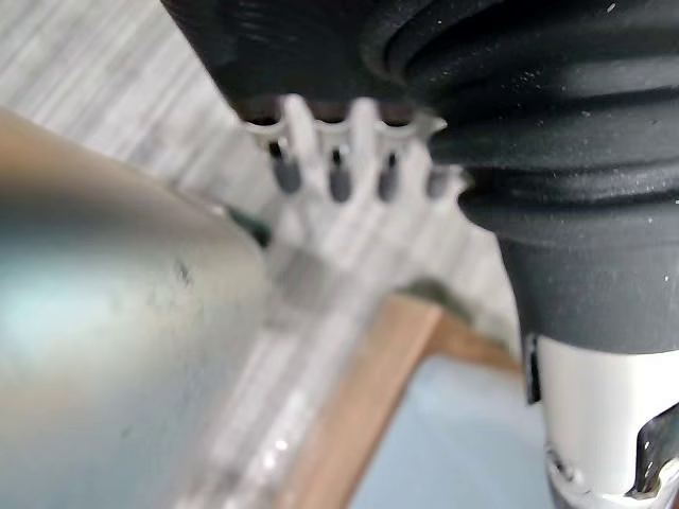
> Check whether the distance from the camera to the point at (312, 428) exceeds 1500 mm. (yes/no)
No.
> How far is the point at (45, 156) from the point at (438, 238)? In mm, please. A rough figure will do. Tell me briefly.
Around 632 mm.
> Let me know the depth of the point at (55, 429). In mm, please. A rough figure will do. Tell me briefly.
90 mm.
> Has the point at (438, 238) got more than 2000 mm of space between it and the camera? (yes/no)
No.
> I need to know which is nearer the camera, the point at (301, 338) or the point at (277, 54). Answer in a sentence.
That would be the point at (277, 54).
